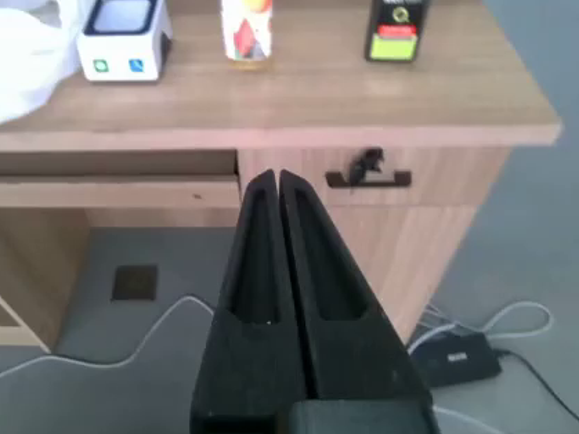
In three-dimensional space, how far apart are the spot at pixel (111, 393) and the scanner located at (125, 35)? 82.7 centimeters
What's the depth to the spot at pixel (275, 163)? 55.5 centimeters
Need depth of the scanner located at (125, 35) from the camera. 50.8 centimeters
